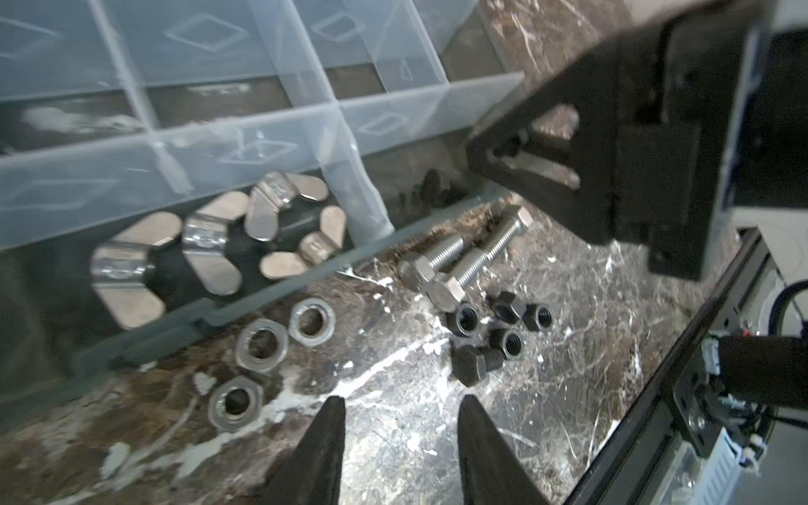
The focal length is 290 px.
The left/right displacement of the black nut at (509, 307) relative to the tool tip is 7.8 cm right.
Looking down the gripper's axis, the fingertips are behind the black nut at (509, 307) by 10.1 cm.
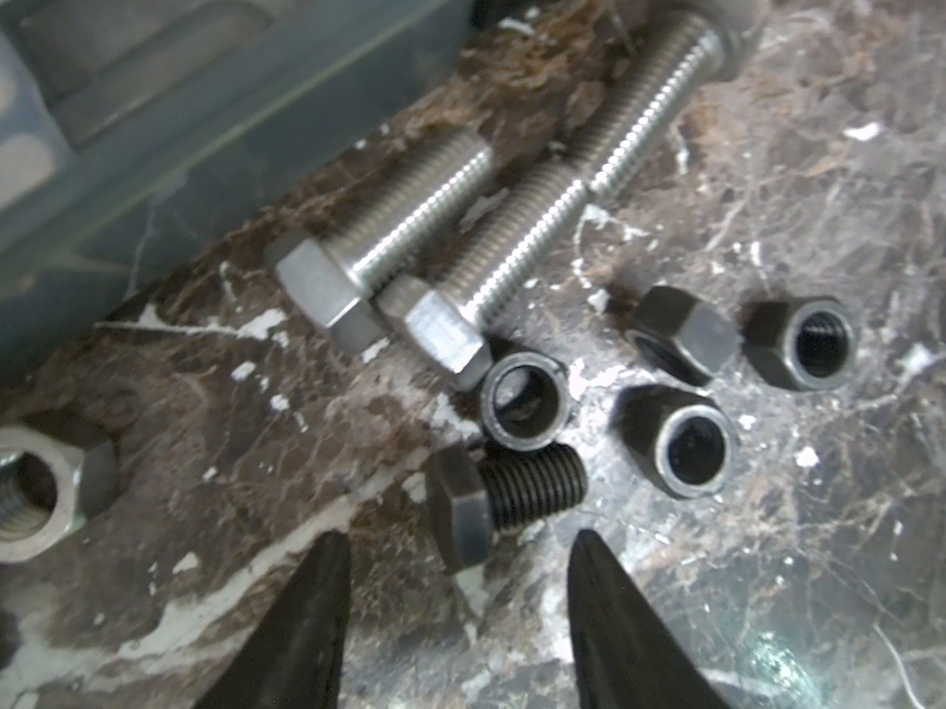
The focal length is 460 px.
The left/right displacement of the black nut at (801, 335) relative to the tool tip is 8.5 cm right.
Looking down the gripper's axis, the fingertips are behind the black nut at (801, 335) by 3.5 cm.
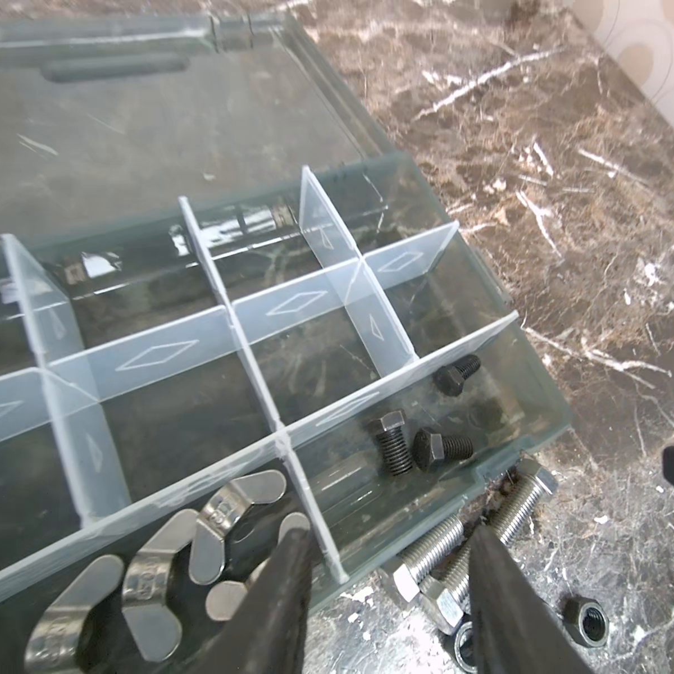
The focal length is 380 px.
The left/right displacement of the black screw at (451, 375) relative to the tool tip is 4.1 cm right.
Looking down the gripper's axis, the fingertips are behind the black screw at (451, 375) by 14.0 cm.
